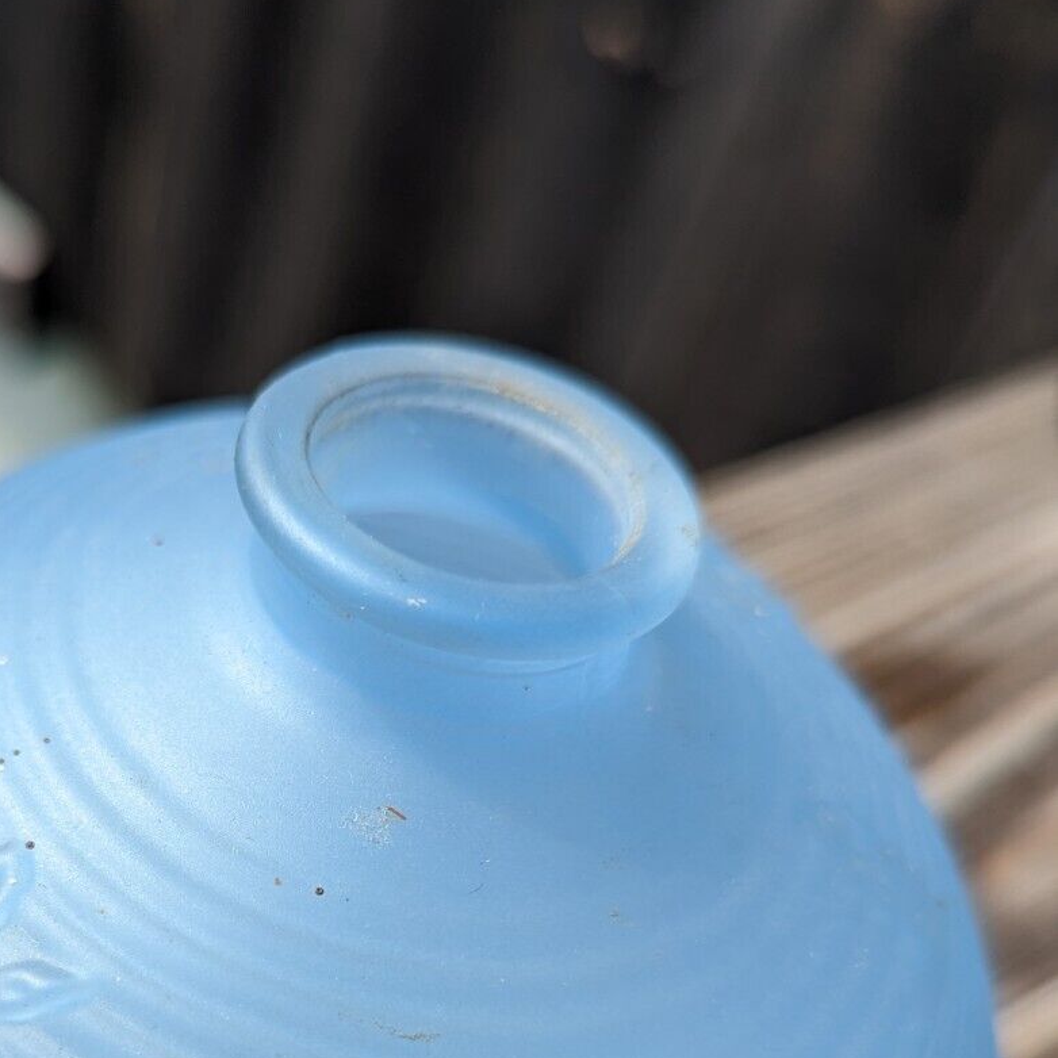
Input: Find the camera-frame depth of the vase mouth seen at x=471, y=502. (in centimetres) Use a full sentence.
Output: From the lens, the vase mouth seen at x=471, y=502 is about 34.9 cm away.
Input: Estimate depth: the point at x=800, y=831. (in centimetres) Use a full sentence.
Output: The camera is separated from the point at x=800, y=831 by 33.8 cm.
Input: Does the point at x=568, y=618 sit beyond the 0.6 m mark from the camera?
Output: No
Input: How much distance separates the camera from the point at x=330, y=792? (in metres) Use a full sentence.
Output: Relative to the camera, the point at x=330, y=792 sits at a depth of 0.320 m.
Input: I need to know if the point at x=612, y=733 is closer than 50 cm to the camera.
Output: Yes
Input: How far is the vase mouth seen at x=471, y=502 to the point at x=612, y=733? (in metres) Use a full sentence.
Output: The point at x=612, y=733 lies at a distance from the vase mouth seen at x=471, y=502 of about 0.038 m.
